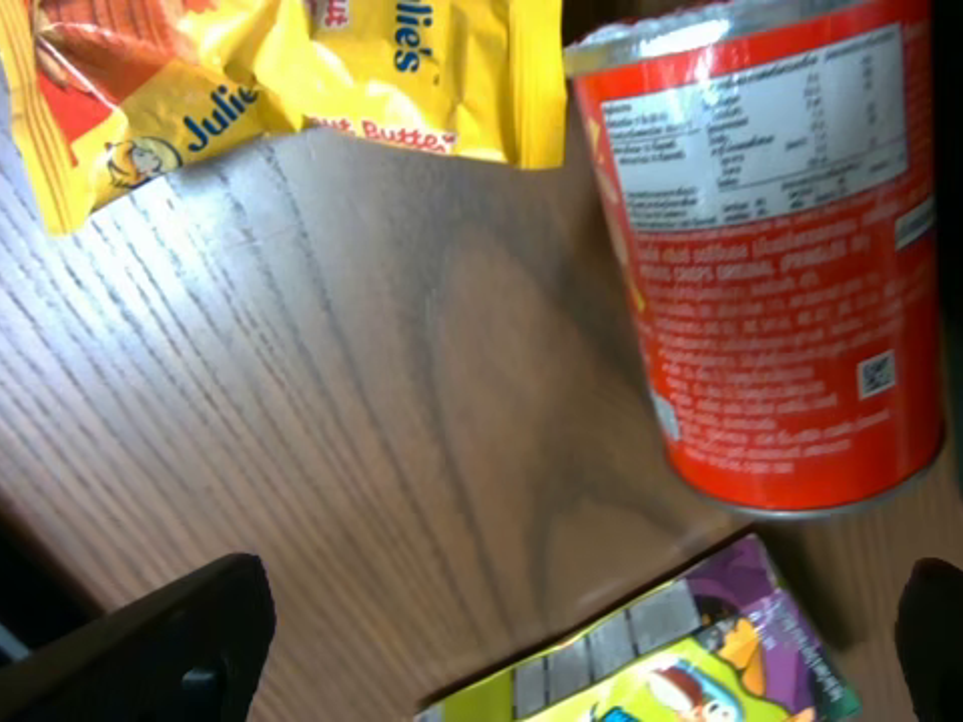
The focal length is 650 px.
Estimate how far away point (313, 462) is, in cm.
19.7
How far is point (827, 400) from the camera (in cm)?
13.0
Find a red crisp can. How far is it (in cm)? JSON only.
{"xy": [755, 99], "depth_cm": 10.6}
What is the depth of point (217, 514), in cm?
20.1
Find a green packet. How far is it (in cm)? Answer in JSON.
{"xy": [701, 654], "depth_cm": 20.5}
